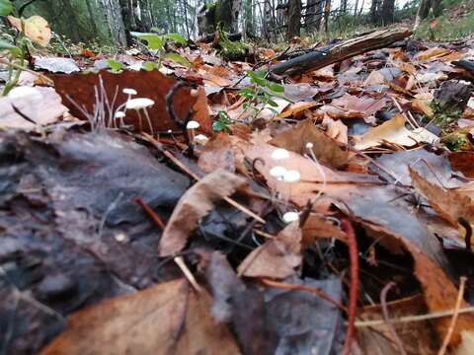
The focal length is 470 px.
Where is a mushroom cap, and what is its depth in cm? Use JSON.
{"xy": [139, 104], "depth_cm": 15.4}
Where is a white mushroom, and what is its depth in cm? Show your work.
Position in the image: (139, 106)
Opposite edges: (136, 99), (153, 136)
Size in the image = √((153 - 136)² + (136 - 99)²) = 41 px
True size ≈ 1.4 cm
Depth = focal length · true size / size in the image = 470 · 1.4 / 41 = 16.0 cm
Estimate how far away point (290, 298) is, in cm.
12.0
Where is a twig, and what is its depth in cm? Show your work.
Position in the image: (305, 289)
Opposite edges: (261, 279), (347, 309)
Size in the image = √((347 - 261)² + (309 - 279)²) = 91 px
True size ≈ 2.3 cm
Depth = focal length · true size / size in the image = 470 · 2.3 / 91 = 11.9 cm
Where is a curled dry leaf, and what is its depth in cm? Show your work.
Position in the image: (196, 208)
Opposite edges: (159, 251), (228, 172)
Size in the image = √((228 - 159)² + (251 - 172)²) = 105 px
True size ≈ 2.9 cm
Depth = focal length · true size / size in the image = 470 · 2.9 / 105 = 13.0 cm
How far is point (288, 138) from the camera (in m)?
0.181
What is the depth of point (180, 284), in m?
0.116
